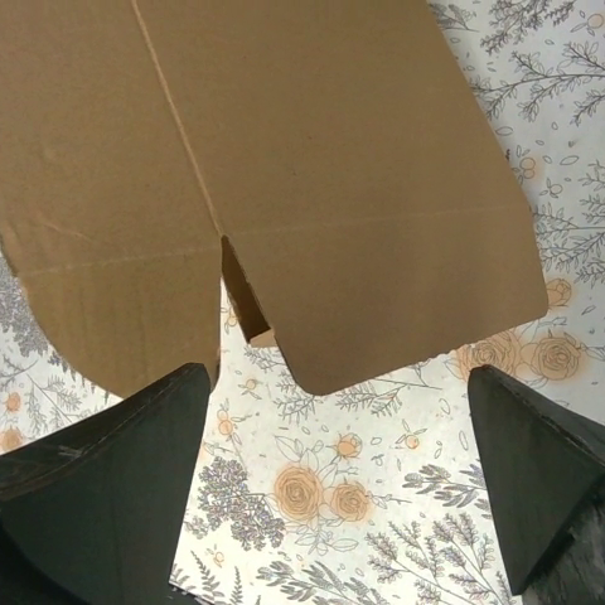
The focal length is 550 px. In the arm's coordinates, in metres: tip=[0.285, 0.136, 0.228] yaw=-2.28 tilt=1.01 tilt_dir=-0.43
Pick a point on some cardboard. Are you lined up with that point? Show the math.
Cardboard: pixel (240, 139)
Where the gripper would land if lowered vertically: (482, 358)
Error right in the image: about -0.047 m
Error up in the image: about 0.081 m
Image right, in the arm's axes = (cos(yaw), sin(yaw)) = (cos(-2.28), sin(-2.28)) = (-0.651, -0.759)
Image up, in the arm's axes = (-sin(yaw), cos(yaw)) = (0.759, -0.651)
Move = error right * image right + error up * image up = -0.047 * (-0.651, -0.759) + 0.081 * (0.759, -0.651) = (0.092, -0.017) m
New position = tip + move = (0.285, 0.136) + (0.092, -0.017) = (0.377, 0.119) m
Length of the move = sqrt(0.092^2 + (-0.017)^2) = 0.094 m
Lined up (within 0.02 m)? 0.094 >= 0.02, so no
